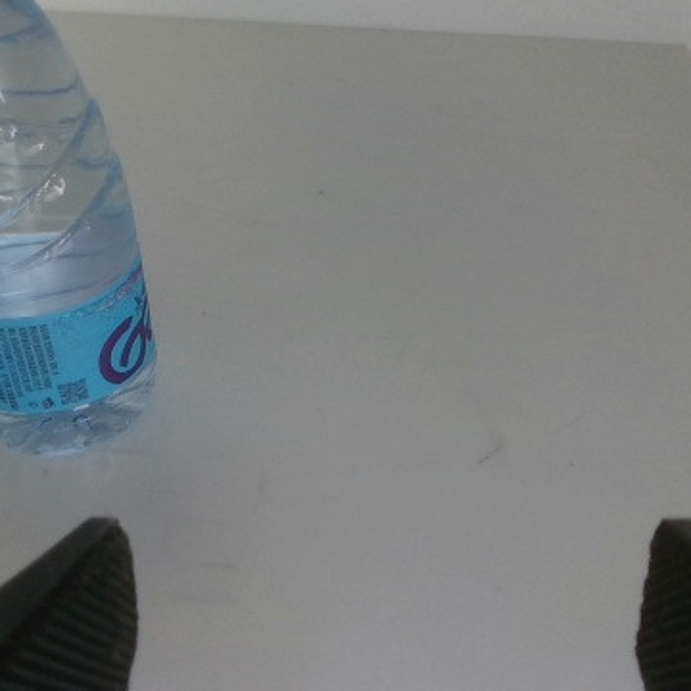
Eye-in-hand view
### Alignment to the bottle, two components please: lateral and vertical. Use m.
Left: 0.095 m, up: 0.029 m.

### The bottle: still ahead of the fingertips after they advance 0.2 m in the direction they face? Write 1 for yes and 0 for no.
0

